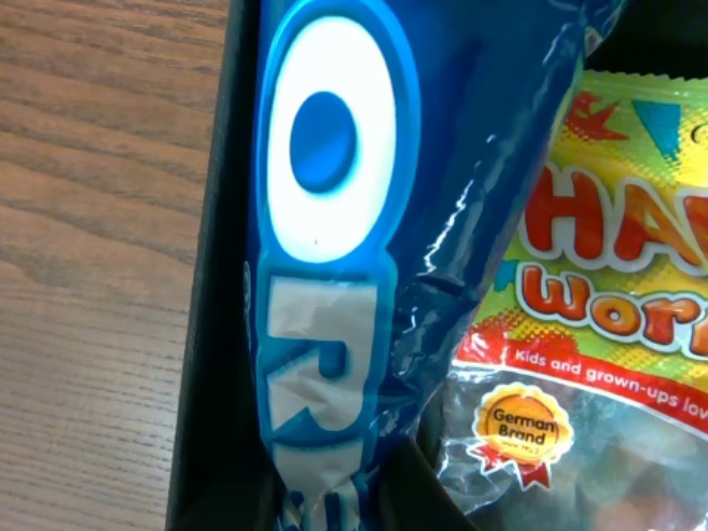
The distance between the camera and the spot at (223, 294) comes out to 4.0 inches.
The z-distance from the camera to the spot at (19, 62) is 5.9 inches.
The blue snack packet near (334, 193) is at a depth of 2.6 inches.
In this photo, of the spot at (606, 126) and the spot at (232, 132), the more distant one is the spot at (606, 126).
